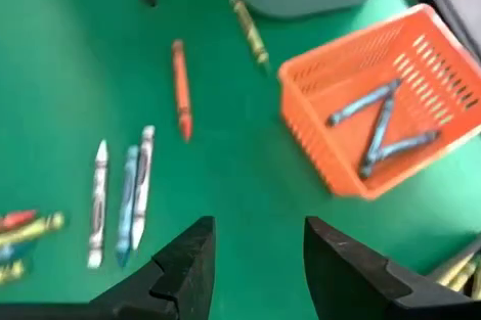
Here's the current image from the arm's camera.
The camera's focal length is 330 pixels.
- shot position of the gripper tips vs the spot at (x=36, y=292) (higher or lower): higher
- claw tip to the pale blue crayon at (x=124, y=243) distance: 15.6 cm
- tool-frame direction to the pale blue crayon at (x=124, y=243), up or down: down
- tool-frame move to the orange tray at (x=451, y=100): 17.5 cm to the right; 1.9 cm up; 19.5 cm forward
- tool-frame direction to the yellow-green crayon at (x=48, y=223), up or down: down
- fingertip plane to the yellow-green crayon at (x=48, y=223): 11.0 cm
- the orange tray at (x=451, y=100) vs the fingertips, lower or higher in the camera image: higher
